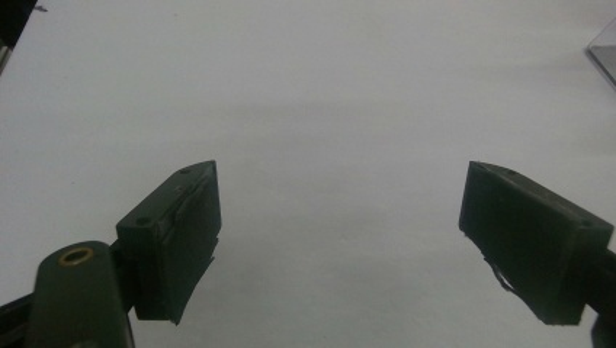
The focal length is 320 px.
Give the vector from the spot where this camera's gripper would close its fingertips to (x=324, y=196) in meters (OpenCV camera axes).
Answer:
(-0.003, 0.003, 0.025)

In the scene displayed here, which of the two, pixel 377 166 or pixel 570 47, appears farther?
pixel 570 47

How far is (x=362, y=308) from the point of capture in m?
0.12

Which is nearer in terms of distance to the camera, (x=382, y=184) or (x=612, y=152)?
(x=382, y=184)

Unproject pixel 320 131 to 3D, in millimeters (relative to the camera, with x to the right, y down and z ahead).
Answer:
(7, -21, 156)

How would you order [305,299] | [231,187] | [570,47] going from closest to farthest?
[305,299] < [231,187] < [570,47]

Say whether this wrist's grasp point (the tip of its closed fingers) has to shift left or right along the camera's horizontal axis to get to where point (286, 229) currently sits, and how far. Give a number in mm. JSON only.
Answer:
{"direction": "left", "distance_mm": 19}

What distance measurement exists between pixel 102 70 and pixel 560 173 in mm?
242

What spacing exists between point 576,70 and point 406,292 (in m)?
0.20

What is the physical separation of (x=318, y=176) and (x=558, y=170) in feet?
0.41

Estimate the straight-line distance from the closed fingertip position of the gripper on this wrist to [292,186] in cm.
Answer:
3.1

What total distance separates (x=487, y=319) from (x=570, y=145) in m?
0.12

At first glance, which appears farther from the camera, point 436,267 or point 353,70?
point 353,70

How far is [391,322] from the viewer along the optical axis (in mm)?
113

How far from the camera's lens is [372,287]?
119 millimetres

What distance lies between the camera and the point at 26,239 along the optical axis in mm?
117

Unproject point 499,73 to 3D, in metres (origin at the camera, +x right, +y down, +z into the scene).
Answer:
(0.121, -0.063, 0.196)

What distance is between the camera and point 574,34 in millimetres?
227

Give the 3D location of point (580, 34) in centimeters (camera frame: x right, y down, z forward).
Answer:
(19.9, -10.2, 22.7)

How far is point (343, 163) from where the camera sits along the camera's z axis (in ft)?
0.48

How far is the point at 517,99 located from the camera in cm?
18.4

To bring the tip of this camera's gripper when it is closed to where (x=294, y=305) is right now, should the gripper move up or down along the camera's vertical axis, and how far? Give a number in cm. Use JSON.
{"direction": "down", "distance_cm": 4.1}

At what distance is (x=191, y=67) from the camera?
0.563 ft

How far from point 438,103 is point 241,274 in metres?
0.14

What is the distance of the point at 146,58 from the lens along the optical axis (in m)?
0.17

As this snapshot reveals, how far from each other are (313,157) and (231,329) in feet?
0.26

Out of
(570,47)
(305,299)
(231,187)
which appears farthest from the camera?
(570,47)
